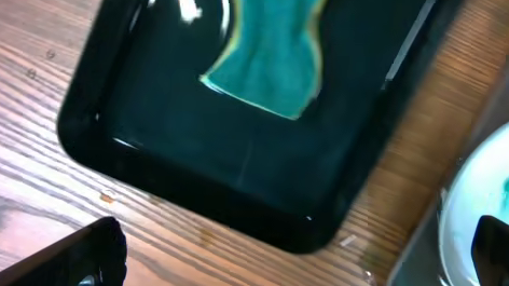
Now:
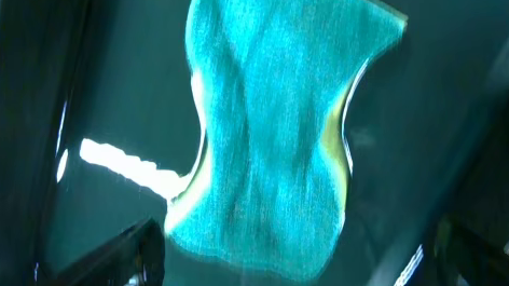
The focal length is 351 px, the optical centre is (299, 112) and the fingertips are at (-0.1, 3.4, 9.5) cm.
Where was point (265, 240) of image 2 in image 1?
[267, 85]
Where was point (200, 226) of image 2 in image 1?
[228, 69]
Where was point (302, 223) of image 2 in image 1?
[292, 75]
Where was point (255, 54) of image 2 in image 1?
out of view
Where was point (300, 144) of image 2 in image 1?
[295, 20]
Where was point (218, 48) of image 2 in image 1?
out of view
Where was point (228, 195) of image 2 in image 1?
[247, 54]
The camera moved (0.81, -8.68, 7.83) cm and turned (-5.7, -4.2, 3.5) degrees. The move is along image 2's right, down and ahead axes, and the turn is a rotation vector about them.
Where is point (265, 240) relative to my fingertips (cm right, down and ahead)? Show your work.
In image 1: (267, 85)
Lens distortion: small
Corrected for the turn = (267, 85) rotated by (5.7, 4.2, -3.5) degrees = (290, 51)
Disparity in y = 51 − 240 = -189 px
Pixels from centre = 51 − 112 = -61 px
Depth = (focal length × move down − pixels from centre × move ahead) ÷ disparity = (351 × (-8.68) − (-61) × 7.83) ÷ (-189) = (-3046.68 − (-477.63)) ÷ (-189) = -2569.05 ÷ (-189) = 13.6 cm
Right of the camera = (x − centre x) × depth ÷ focal length = (265 − 299) × 13.6 ÷ 351 = -1.3 cm
Down from the camera = (y − centre y) × depth ÷ focal length = (240 − 112) × 13.6 ÷ 351 = 5.0 cm
From the fingertips = (right, down, depth) − fingertips = (-1.3, 5.0, 13.6) − (-0.1, 3.4, 9.5) = (-1.2, 1.6, 4.1) cm
If I closed now, would that point be between the fingertips? no
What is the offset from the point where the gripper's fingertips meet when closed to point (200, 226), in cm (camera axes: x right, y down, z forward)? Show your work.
In image 1: (228, 69)
Lens distortion: small
Corrected for the turn = (228, 69) rotated by (5.7, 4.2, -3.5) degrees = (250, 37)
Disparity in y = 37 − 226 = -189 px
Pixels from centre = 37 − 112 = -75 px
Depth = (focal length × move down − pixels from centre × move ahead) ÷ disparity = (351 × (-8.68) − (-75) × 7.83) ÷ (-189) = (-3046.68 − (-587.25)) ÷ (-189) = -2459.43 ÷ (-189) = 13.0 cm
Right of the camera = (x − centre x) × depth ÷ focal length = (200 − 299) × 13.0 ÷ 351 = -3.7 cm
Down from the camera = (y − centre y) × depth ÷ focal length = (226 − 112) × 13.0 ÷ 351 = 4.2 cm
From the fingertips = (right, down, depth) − fingertips = (-3.7, 4.2, 13.0) − (-0.1, 3.4, 9.5) = (-3.6, 0.8, 3.5) cm
If I closed now, would that point be between the fingertips? no
